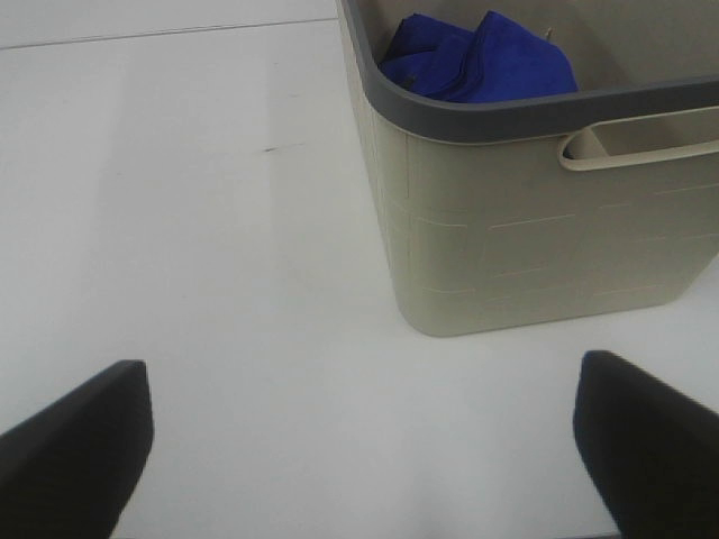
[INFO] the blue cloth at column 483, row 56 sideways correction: 4.4 inches right
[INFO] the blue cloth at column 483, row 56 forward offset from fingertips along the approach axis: 15.4 inches
